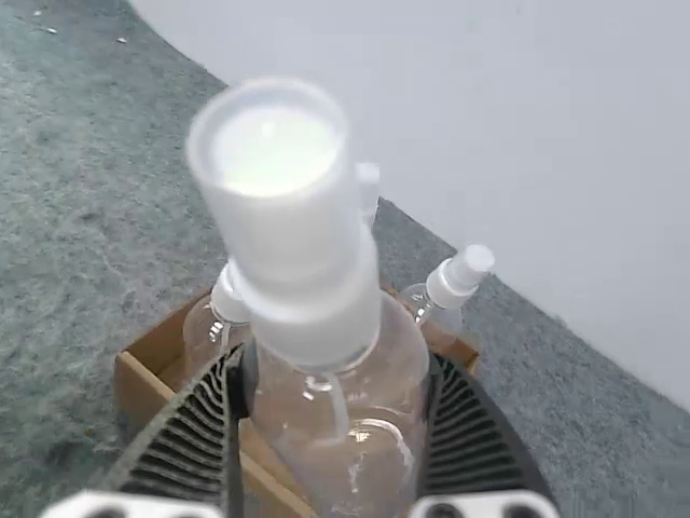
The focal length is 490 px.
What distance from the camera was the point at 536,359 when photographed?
43.2 cm

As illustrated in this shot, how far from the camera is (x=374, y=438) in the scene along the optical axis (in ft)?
0.35

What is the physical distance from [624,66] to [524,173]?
105mm

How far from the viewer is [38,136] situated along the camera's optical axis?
1.352ft

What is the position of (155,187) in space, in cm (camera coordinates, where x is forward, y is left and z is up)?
(40.7, 15.4, 5.9)

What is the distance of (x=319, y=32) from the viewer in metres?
0.47

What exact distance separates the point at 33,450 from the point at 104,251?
141 mm

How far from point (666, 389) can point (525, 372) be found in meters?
0.14

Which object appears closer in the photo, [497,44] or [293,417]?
[293,417]

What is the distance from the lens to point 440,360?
117 mm

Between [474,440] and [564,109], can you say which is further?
[564,109]

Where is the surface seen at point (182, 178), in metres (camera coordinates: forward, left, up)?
(0.423, 0.136, 0.068)

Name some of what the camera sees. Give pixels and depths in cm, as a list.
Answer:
- held bottle [329, 426]: 10.5 cm

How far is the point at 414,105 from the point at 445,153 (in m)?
0.05

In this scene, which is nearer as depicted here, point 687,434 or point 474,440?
point 474,440

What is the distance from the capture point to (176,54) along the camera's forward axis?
1.860 ft

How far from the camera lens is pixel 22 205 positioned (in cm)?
36.3

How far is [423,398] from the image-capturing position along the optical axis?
4.26 inches
